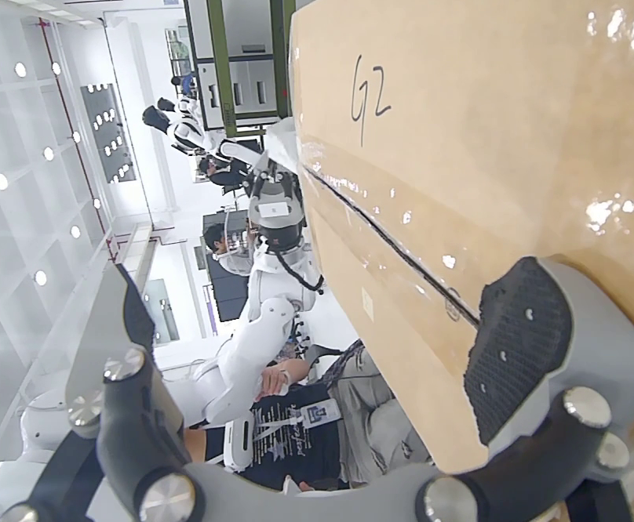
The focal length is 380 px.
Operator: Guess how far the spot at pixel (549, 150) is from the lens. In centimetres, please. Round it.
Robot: roughly 9 cm
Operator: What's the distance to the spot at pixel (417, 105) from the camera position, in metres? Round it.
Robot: roughly 0.14 m
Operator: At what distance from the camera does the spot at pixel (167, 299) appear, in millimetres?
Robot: roughly 6746 mm
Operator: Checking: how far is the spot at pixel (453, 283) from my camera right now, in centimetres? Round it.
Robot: roughly 14 cm
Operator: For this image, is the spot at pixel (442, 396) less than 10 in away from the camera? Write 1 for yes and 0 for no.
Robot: 1
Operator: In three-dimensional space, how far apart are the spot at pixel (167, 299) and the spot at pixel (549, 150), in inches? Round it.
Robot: roughly 285 in
